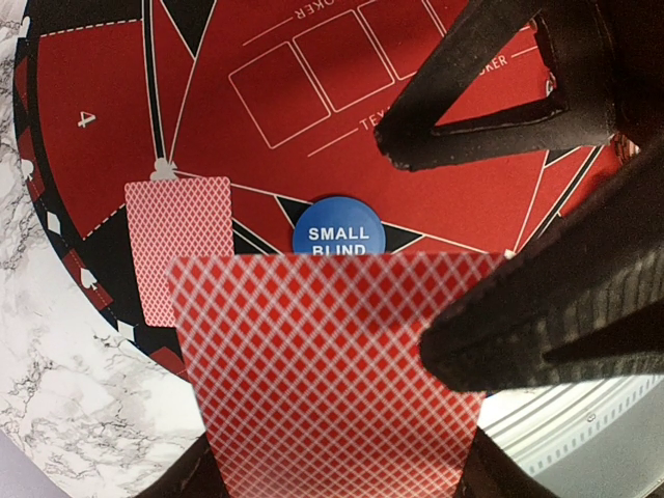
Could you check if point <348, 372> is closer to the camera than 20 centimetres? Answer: Yes
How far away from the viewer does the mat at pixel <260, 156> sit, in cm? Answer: 17.0 centimetres
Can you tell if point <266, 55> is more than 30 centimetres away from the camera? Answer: No
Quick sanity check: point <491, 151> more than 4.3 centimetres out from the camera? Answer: Yes
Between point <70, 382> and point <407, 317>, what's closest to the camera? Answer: Point <407, 317>
